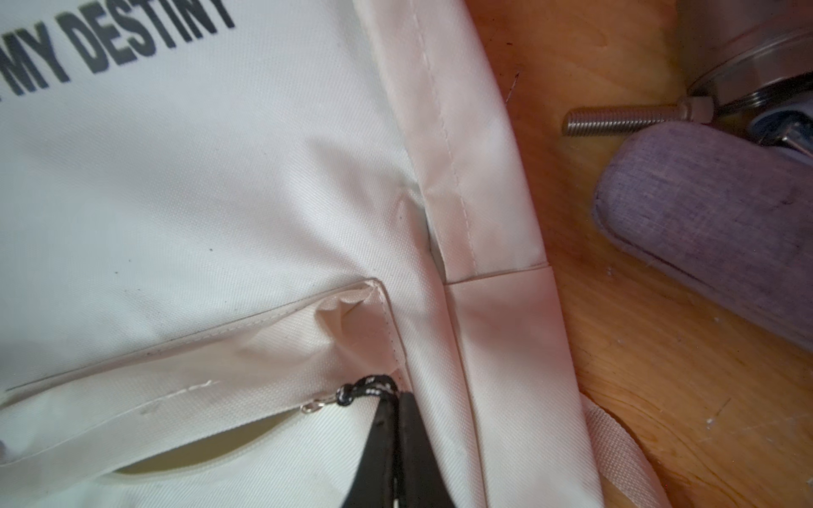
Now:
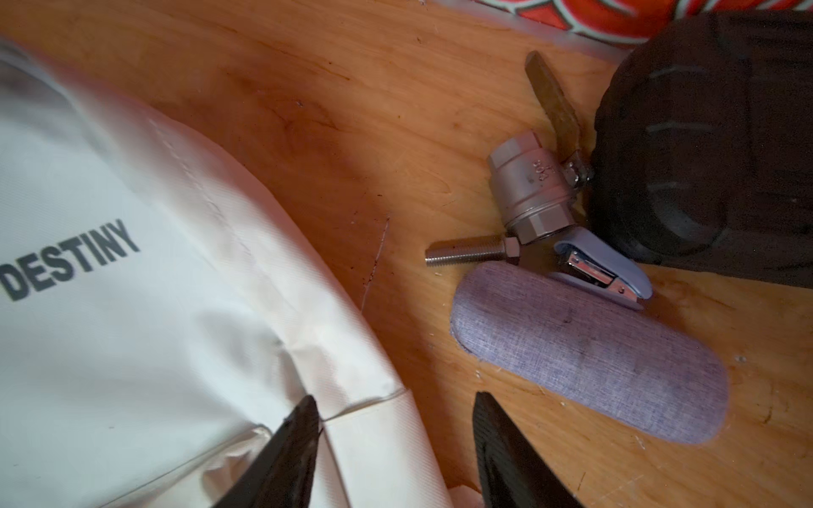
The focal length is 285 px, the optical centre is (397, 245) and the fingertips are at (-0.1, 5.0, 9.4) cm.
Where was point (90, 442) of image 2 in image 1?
[191, 260]
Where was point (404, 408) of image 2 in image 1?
[545, 284]
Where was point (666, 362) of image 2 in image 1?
out of view
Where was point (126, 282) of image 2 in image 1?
[218, 76]
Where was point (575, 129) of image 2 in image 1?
out of view
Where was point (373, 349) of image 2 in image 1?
[524, 207]
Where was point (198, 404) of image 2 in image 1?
[305, 244]
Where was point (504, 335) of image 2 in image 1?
[682, 214]
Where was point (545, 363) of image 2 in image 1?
[734, 255]
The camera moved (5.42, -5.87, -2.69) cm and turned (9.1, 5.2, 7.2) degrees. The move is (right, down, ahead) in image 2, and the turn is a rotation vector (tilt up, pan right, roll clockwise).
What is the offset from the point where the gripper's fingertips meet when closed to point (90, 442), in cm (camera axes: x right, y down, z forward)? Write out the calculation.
In image 1: (191, 260)
Lens distortion: small, but non-square pixels can throw off triangulation
Depth by eye ≈ 14.5 cm
Right of the camera ≈ -15.7 cm
Down from the camera ≈ 9.5 cm
From the fingertips = (right, down, depth) - fingertips = (-15.7, 9.5, 14.5) - (-0.1, 5.0, 9.4) = (-15.6, 4.5, 5.1) cm
Would closing now pinch that exact spot? no
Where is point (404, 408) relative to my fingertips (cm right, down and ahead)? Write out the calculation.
In image 1: (545, 284)
Lens distortion: small
Without the rotation = (545, 284) rotated by (-9.1, -5.2, -7.2) degrees = (524, 311)
Parallax in x = 524 - 404 = 120 px
Pixels from centre = 524 - 397 = 127 px
Depth = (focal length · move right - pixels from centre · move ahead) / parallax = (285 · 5.42 - 127 · (-2.69)) / 120 = (1544.7 - (-341.63)) / 120 = 1886.33 / 120 = 15.7 cm
Right of the camera ≈ 0.4 cm
Down from the camera ≈ 8.4 cm
From the fingertips = (right, down, depth) - fingertips = (0.4, 8.4, 15.7) - (-0.1, 5.0, 9.4) = (0.5, 3.4, 6.3) cm
Would closing now pinch that exact spot? no
